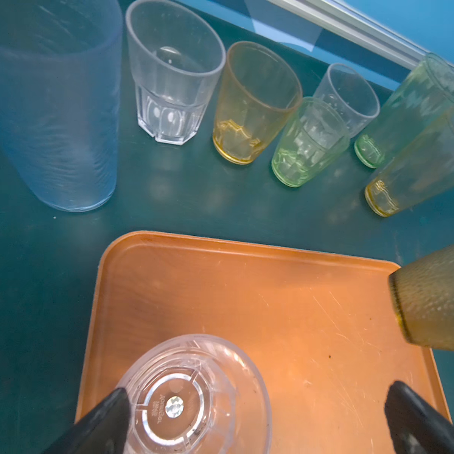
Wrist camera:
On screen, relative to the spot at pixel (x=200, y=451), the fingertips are higher.
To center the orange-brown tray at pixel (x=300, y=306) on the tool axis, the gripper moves 50 mm to the right and 88 mm down.
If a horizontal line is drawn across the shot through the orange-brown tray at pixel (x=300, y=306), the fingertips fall below it.
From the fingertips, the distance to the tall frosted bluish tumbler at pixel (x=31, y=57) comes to 155 mm.
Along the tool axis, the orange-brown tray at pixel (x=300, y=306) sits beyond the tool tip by 159 mm.
